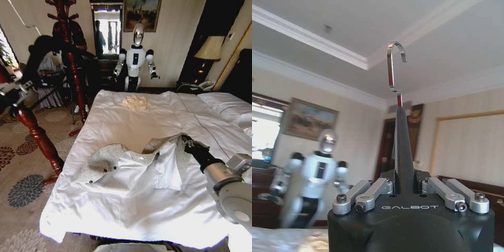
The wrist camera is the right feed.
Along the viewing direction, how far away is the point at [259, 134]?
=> 319 cm
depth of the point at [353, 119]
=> 400 cm
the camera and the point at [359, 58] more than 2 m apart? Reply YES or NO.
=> YES
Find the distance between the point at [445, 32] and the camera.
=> 191 cm
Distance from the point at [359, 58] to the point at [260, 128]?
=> 181 cm
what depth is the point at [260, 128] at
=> 320 cm
